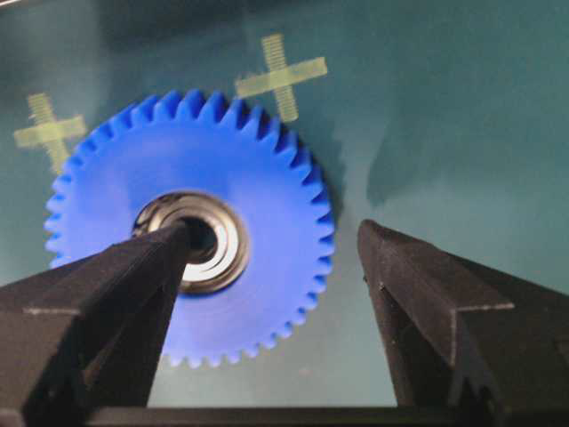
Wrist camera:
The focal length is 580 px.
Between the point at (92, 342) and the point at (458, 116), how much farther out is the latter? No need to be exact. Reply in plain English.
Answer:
I'd say 79 millimeters.
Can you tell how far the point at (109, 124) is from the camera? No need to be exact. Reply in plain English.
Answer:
Its depth is about 164 millimeters.
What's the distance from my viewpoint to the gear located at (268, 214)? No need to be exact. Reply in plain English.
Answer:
Close to 167 millimeters.
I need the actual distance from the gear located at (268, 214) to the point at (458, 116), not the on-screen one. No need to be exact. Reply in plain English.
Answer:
My estimate is 63 millimeters.
